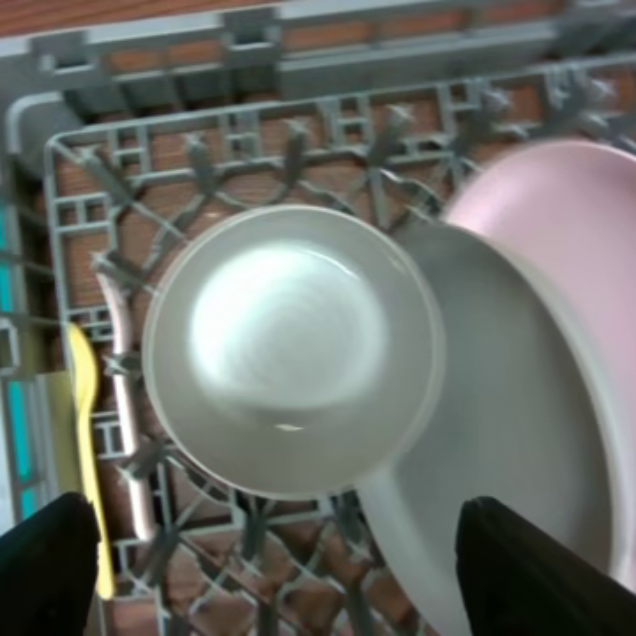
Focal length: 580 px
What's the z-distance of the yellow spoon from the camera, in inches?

Looking through the camera, the yellow spoon is about 13.0 in away.

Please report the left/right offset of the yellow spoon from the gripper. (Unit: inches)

The side-to-side move that centers the gripper on the yellow spoon is 4.3 in left.

